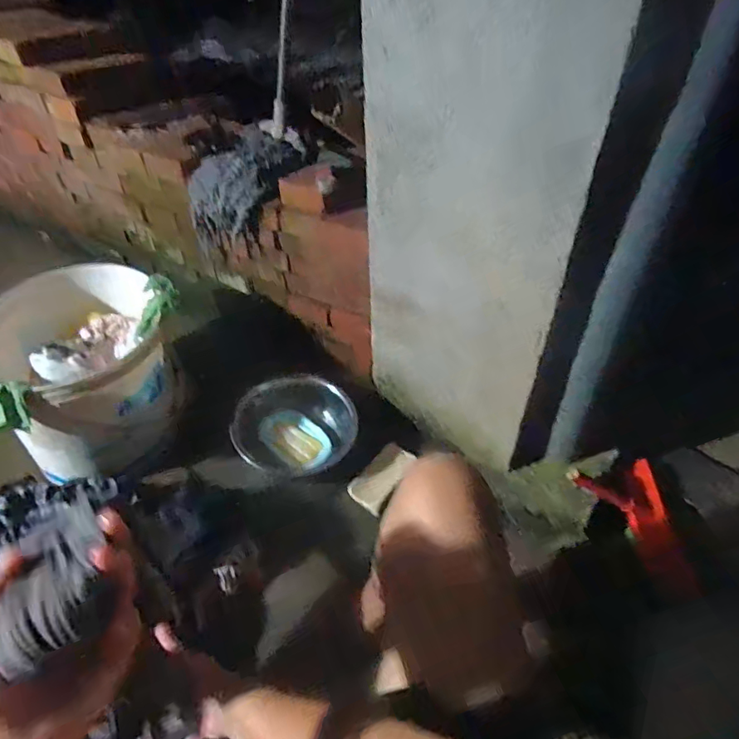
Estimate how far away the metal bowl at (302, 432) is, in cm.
93.6
